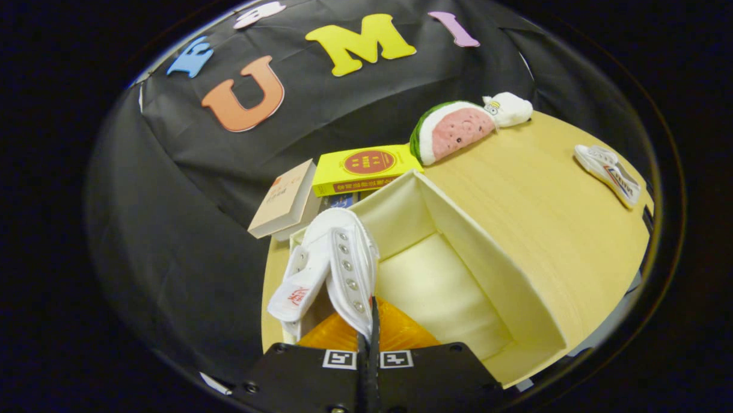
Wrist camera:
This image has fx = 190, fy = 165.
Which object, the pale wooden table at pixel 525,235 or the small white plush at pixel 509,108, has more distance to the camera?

the small white plush

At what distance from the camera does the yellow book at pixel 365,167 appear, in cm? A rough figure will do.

46 cm

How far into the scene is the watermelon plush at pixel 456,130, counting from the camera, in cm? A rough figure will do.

43 cm

